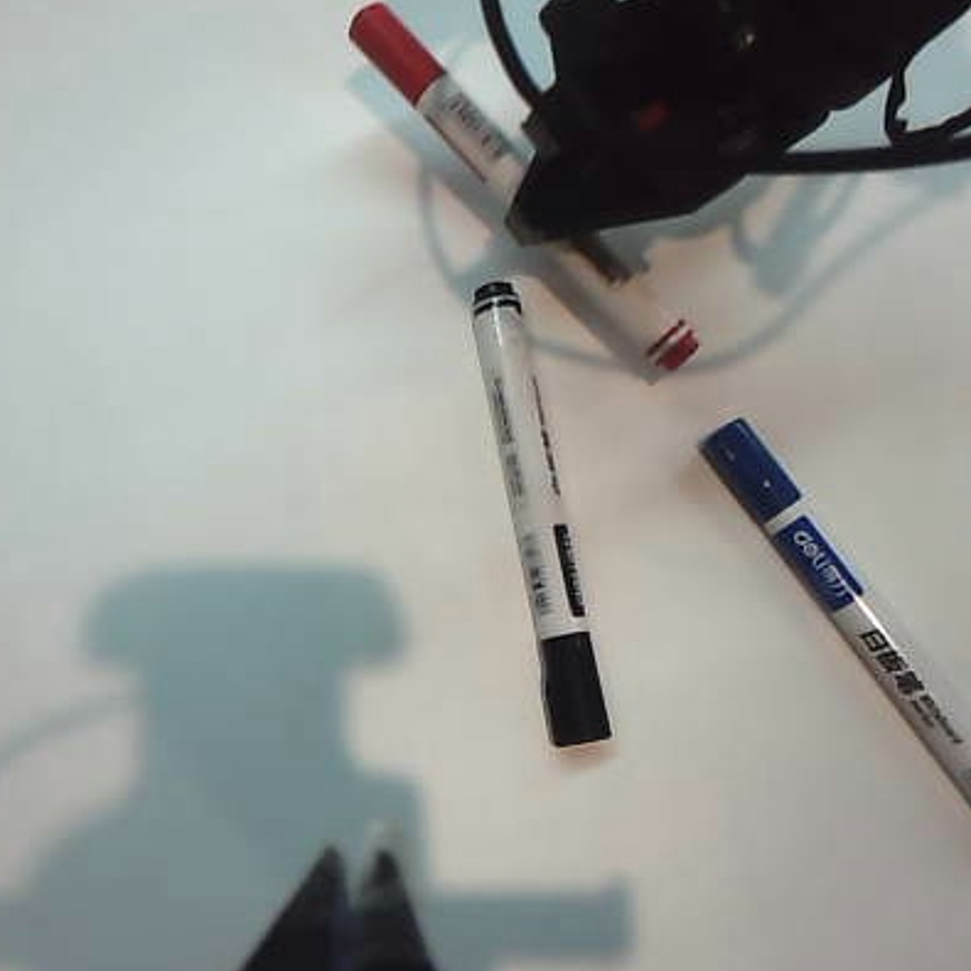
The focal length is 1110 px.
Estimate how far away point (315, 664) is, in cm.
33.4
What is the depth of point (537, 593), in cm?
33.5
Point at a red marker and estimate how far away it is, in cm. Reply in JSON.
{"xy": [424, 92], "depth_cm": 34.1}
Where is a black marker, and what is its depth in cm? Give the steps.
Location: (532, 507)
Endpoints: (491, 284), (583, 747)
Apparent size = √((583 − 491)² + (747 − 284)²) = 472 px
True size ≈ 14.4 cm
Depth = focal length × true size ÷ apparent size = 1110 × 14.4 ÷ 472 = 33.9 cm
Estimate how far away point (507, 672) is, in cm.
33.6
